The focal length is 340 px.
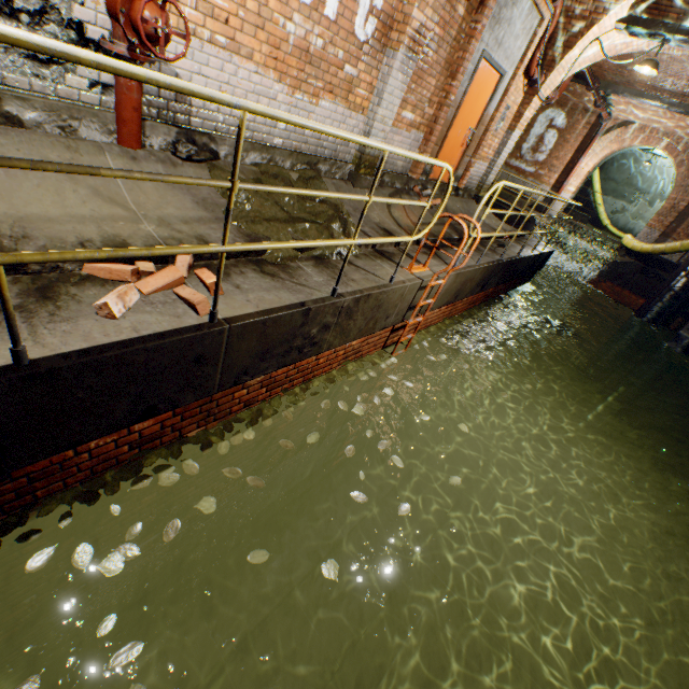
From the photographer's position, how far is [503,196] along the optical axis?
55.5 ft

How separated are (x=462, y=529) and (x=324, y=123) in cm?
845

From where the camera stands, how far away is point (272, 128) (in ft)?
13.9

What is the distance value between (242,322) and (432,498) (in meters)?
7.29

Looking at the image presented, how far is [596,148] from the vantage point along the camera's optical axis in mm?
14602

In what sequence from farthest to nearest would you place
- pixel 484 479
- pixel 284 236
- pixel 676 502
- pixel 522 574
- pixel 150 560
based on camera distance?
1. pixel 676 502
2. pixel 484 479
3. pixel 522 574
4. pixel 150 560
5. pixel 284 236

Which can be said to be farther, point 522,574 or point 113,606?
point 522,574

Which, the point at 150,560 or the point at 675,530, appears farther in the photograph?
the point at 675,530

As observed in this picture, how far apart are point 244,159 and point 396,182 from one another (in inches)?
133

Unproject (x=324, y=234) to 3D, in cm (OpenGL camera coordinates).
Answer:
(-23, 127, -396)

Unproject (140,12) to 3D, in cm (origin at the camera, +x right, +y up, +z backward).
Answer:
(-137, 223, -231)

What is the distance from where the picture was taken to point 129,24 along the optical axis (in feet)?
8.25

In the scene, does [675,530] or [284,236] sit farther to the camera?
[675,530]

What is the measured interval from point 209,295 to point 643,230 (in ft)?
60.8

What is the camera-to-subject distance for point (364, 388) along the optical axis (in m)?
5.71

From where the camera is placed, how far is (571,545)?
8766 mm

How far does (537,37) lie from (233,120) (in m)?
6.84

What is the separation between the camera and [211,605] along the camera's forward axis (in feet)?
16.0

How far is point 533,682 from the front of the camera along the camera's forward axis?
5.96 metres

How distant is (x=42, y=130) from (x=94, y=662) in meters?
5.56

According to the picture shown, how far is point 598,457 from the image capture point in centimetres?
1224

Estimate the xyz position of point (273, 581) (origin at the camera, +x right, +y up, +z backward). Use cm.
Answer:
(-112, -376, -546)

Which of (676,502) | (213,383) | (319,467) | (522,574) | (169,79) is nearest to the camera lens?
(169,79)
